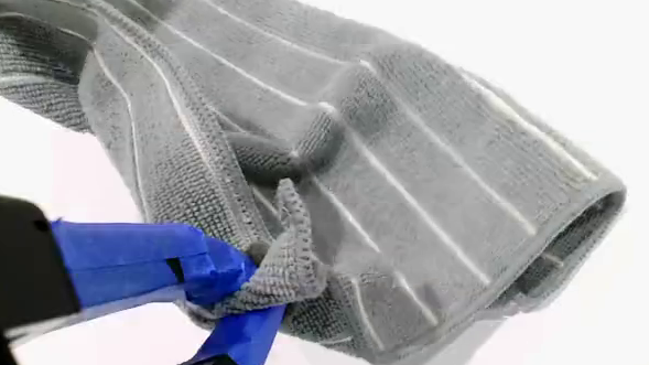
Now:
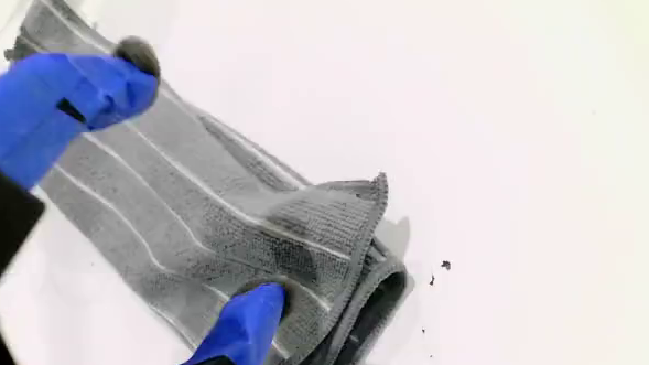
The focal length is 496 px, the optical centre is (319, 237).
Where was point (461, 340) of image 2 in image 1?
out of view
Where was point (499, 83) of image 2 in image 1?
out of view
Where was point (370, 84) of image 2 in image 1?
out of view
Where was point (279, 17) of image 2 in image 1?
out of view
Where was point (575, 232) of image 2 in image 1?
out of view
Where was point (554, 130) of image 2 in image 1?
out of view
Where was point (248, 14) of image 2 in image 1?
out of view
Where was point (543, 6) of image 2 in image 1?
out of view
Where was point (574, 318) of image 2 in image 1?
out of view
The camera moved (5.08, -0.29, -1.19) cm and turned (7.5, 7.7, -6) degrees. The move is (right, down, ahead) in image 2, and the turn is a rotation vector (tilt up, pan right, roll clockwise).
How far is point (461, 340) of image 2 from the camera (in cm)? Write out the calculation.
In image 1: out of view, so can't triangulate
Estimated depth ≈ 19.4 cm
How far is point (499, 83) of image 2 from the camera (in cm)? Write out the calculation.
In image 1: out of view, so can't triangulate
Estimated depth ≈ 19.6 cm
